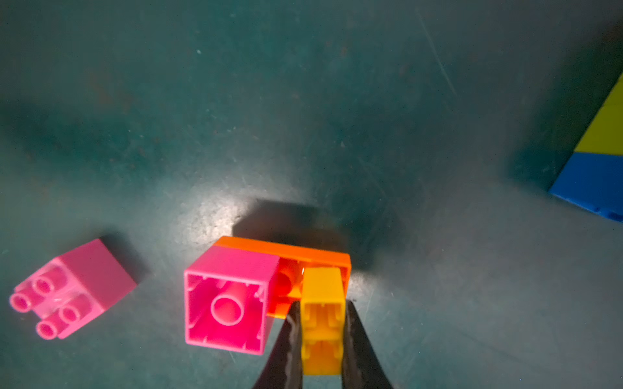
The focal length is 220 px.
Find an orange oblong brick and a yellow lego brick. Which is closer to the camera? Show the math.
Orange oblong brick: pixel (297, 258), depth ≈ 9.8 cm
Yellow lego brick: pixel (323, 300), depth ≈ 7.3 cm
Comparison: 7.3 < 9.8
Answer: yellow lego brick
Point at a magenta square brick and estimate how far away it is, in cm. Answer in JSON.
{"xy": [228, 278], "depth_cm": 8.0}
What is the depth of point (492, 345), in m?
0.12
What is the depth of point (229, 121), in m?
0.10
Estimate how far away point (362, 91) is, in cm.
9.8
